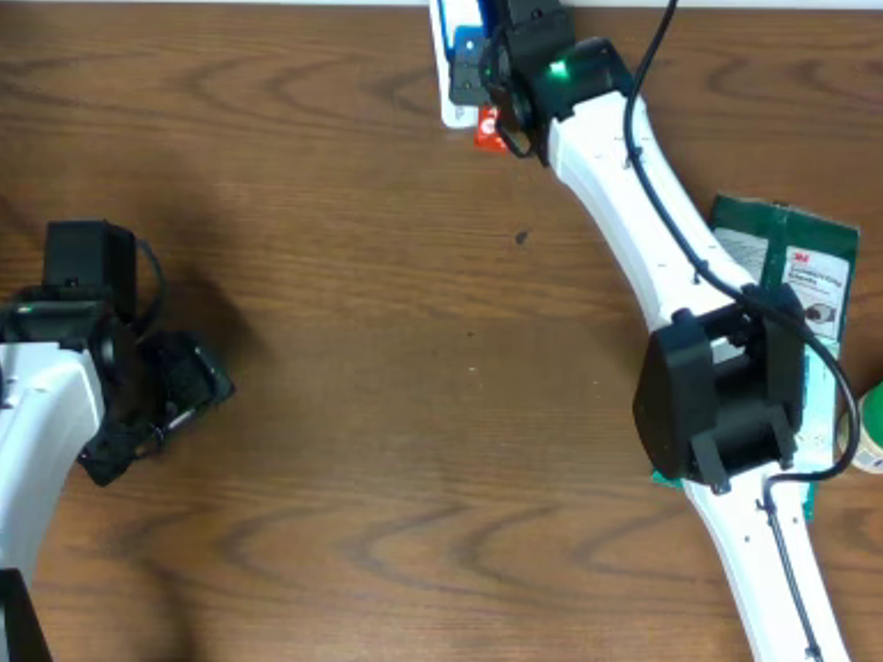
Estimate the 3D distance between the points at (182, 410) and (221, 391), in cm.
3.6
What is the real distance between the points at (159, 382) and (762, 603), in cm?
44.1
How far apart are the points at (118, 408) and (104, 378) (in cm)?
8.4
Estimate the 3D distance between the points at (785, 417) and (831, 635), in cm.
14.8
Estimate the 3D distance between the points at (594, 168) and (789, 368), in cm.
18.0
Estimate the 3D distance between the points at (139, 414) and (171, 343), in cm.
7.5
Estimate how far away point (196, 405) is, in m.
0.782
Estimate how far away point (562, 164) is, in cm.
72.8
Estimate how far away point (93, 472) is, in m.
0.800
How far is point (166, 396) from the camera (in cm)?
77.1
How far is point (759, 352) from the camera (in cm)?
68.5
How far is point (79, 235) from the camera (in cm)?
67.8
